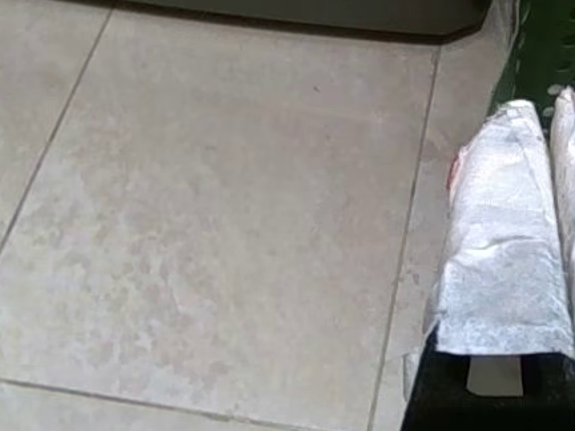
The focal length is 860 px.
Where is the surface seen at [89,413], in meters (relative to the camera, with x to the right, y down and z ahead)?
(-0.146, 0.150, 0.716)

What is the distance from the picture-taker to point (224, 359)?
2.400 ft

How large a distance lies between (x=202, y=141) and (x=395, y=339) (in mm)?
262

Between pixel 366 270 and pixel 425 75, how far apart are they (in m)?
0.227

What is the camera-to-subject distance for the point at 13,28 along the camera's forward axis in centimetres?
90.0

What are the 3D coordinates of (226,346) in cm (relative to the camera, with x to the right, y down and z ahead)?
(-4.6, 10.6, 73.6)

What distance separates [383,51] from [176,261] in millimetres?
299

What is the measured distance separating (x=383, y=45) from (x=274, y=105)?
133 millimetres

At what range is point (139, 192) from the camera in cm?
80.9

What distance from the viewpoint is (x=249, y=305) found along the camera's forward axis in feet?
2.467

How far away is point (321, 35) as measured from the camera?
89.0cm

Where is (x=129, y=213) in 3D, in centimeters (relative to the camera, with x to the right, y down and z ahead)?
(-13.3, -0.4, 79.9)

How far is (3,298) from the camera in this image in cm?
76.5

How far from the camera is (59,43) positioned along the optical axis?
2.922ft

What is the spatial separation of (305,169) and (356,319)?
0.156 metres

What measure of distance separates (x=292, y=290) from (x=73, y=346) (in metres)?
0.176

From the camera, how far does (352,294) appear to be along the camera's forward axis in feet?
2.470

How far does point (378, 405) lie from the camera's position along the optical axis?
70.6 cm
